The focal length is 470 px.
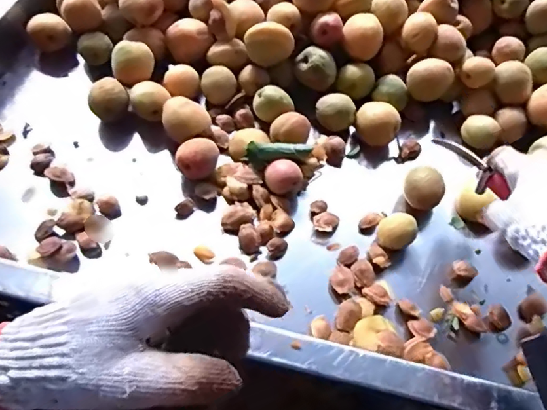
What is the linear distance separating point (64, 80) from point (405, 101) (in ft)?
1.266

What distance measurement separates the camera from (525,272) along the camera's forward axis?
0.424 m

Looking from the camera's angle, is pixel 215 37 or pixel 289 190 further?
pixel 215 37

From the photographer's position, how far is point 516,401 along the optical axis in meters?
0.314

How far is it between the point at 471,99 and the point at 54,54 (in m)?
0.477

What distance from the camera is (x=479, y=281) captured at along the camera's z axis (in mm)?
416

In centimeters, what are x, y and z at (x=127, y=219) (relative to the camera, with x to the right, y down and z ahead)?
(-13.6, 1.4, 44.6)

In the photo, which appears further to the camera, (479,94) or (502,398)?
(479,94)

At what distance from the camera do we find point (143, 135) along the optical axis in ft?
1.635

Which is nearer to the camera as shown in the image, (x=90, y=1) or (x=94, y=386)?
(x=94, y=386)

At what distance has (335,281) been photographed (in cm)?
40.5

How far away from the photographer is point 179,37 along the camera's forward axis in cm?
52.4

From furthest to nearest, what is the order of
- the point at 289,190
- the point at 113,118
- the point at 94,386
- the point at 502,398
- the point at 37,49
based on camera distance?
the point at 37,49, the point at 113,118, the point at 289,190, the point at 502,398, the point at 94,386

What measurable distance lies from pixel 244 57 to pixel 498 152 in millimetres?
292

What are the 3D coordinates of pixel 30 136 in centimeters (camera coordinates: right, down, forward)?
(-24.6, -7.0, 49.1)

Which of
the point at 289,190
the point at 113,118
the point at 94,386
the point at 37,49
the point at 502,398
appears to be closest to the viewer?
the point at 94,386

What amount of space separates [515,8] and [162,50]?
40.6 centimetres

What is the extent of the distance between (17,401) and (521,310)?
1.235 ft

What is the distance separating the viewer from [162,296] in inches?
9.43

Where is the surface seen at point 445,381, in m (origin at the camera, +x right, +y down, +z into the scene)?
(0.121, 0.124, 0.321)

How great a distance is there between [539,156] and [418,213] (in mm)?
126

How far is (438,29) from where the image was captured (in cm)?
49.8

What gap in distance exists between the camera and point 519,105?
1.619ft
